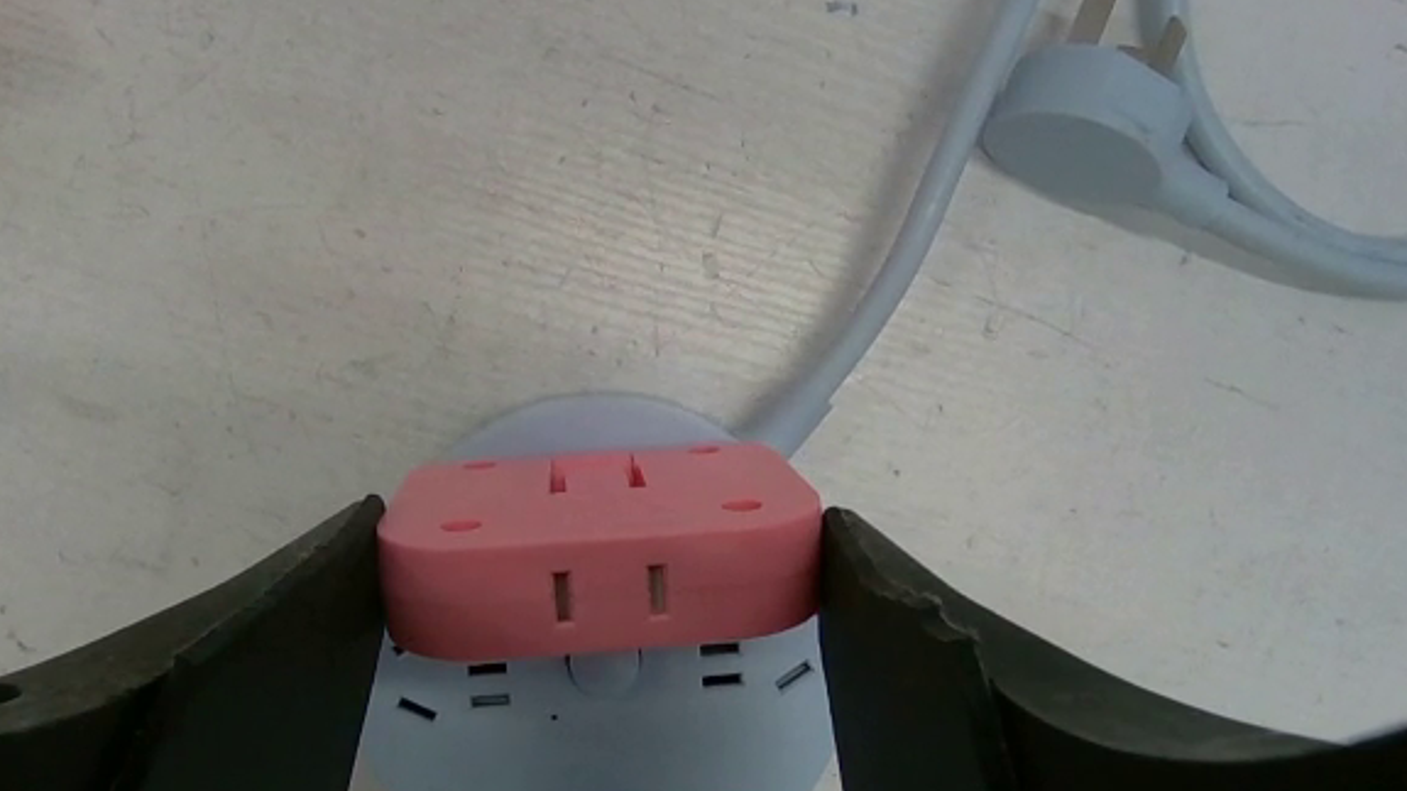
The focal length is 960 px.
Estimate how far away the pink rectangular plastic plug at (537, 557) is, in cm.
13.2
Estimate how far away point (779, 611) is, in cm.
13.3
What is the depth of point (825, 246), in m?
0.212
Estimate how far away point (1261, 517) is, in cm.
22.3
